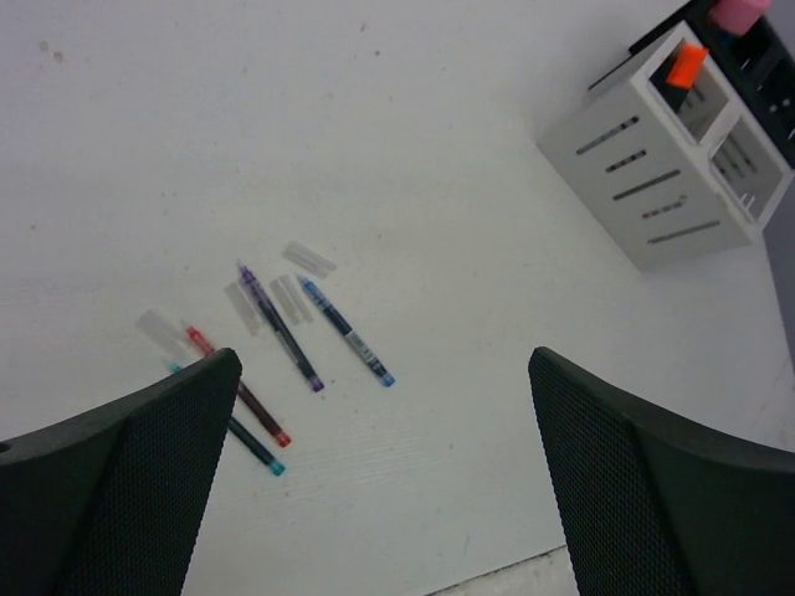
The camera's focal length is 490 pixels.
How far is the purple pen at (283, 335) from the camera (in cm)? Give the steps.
Actual span: about 12.0 cm
Edges: (237, 262), (318, 390)
Apparent span = sqrt((318 - 237)^2 + (390 - 262)^2) = 151 px
Distance from the camera = focal length * actual span / apparent span = 490 * 12.0 / 151 = 38.9 cm
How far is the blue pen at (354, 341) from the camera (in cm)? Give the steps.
Actual span: about 11.8 cm
Edges: (299, 275), (390, 384)
Apparent span = sqrt((390 - 299)^2 + (384 - 275)^2) = 142 px
Distance from the camera = focal length * actual span / apparent span = 490 * 11.8 / 142 = 40.7 cm
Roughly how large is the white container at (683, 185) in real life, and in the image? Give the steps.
Actual span: about 21.9 cm
Edges: (606, 77), (731, 248)
Apparent span = sqrt((731 - 606)^2 + (248 - 77)^2) = 212 px
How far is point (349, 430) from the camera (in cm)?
39.8
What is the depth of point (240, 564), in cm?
35.2
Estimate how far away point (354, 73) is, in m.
0.449
